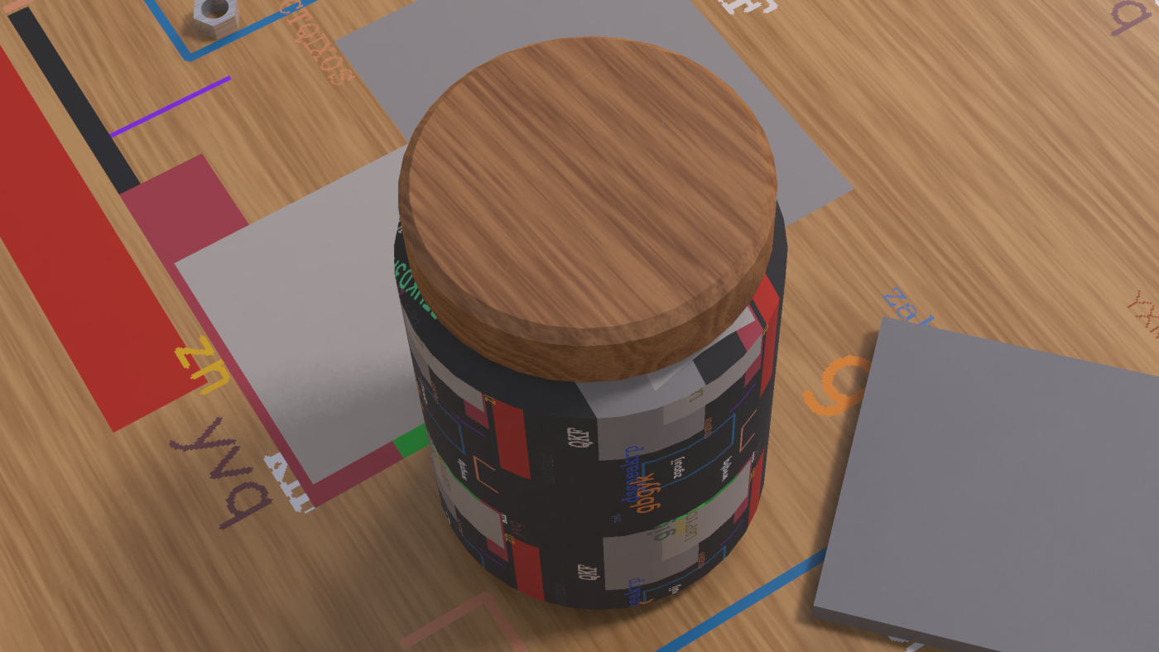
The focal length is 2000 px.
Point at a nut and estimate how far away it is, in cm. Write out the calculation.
Location: (216, 24)
Edges: (194, 19), (238, 19)
Apparent span = 238 − 194 = 44 px
True span ≈ 1.0 cm
Depth = focal length × true span / apparent span = 2000 × 1.0 / 44 = 45.5 cm
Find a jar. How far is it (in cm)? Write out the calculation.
Location: (593, 315)
Edges: (401, 310), (779, 334)
Apparent span = √((779 − 401)² + (334 − 310)²) = 379 px
True span ≈ 6.3 cm
Depth = focal length × true span / apparent span = 2000 × 6.3 / 379 = 33.2 cm
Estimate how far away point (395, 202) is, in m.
0.440
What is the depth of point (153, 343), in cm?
42.3
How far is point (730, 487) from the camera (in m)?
0.361
